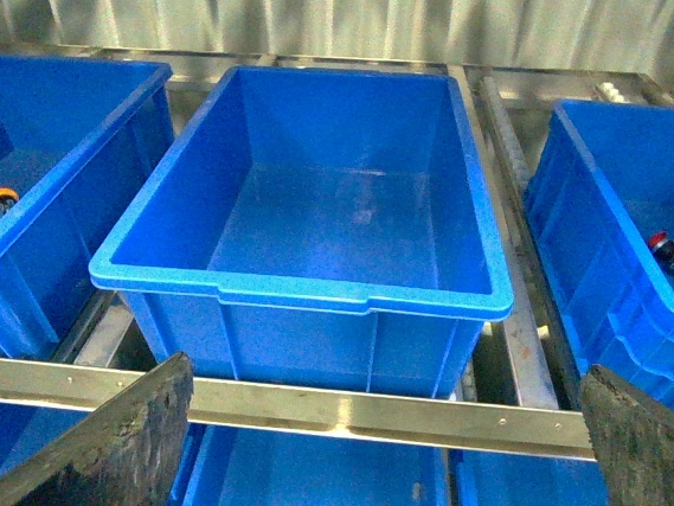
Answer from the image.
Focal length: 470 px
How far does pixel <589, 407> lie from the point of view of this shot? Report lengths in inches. About 3.8 inches.
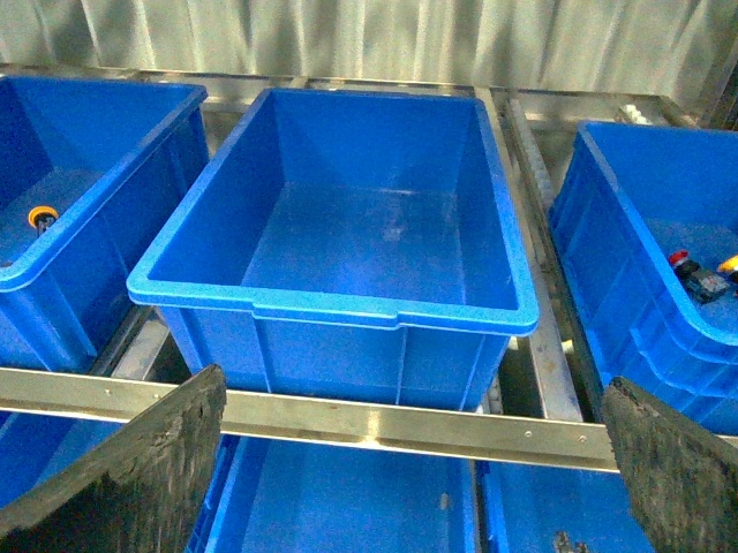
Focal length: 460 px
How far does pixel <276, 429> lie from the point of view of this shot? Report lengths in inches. About 18.8 inches.
